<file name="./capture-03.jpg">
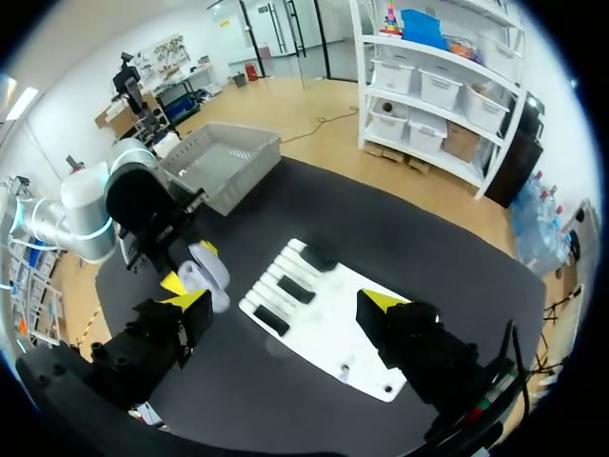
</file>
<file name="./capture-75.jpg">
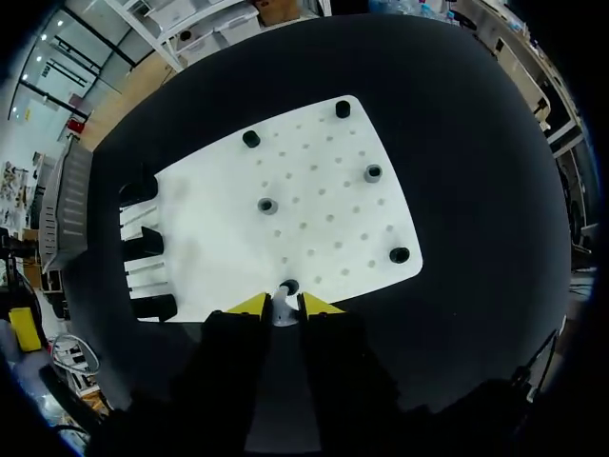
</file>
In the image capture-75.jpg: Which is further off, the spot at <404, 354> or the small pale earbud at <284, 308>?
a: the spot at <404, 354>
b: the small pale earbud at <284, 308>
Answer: a
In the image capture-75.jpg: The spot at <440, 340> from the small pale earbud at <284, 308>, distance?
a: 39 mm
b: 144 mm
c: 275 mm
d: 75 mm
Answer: b
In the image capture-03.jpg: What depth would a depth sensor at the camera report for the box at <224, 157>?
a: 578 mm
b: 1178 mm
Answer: a
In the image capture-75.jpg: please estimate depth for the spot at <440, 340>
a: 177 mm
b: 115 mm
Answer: b
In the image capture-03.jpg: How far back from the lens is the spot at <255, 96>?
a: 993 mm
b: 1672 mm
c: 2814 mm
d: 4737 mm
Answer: c
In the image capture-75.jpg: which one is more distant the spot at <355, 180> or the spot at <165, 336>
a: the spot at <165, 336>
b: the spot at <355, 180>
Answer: a
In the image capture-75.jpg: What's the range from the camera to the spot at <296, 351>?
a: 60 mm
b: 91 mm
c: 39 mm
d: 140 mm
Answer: d
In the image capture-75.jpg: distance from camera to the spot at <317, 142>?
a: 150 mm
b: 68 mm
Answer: a
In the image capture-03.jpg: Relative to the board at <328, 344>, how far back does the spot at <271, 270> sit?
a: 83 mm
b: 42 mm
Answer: a
